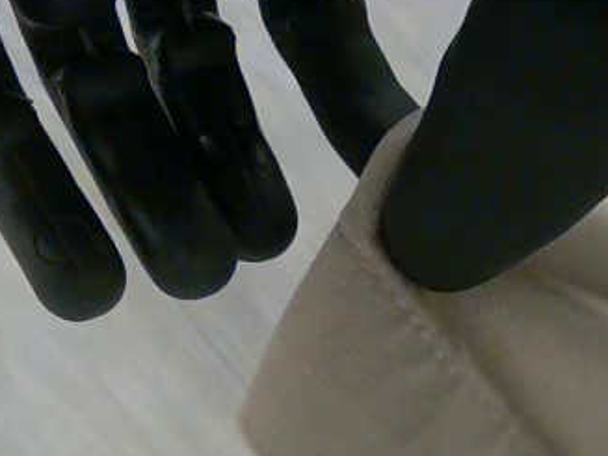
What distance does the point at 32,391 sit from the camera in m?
0.526

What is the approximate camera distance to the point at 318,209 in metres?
0.645

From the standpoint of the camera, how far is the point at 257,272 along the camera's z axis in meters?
0.610

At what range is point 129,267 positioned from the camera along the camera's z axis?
1.897 ft

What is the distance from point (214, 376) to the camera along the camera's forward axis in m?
0.571

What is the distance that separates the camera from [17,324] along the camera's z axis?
53.8 cm

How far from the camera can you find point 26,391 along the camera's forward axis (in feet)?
1.722

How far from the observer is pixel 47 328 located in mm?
543

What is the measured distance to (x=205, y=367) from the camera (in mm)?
571
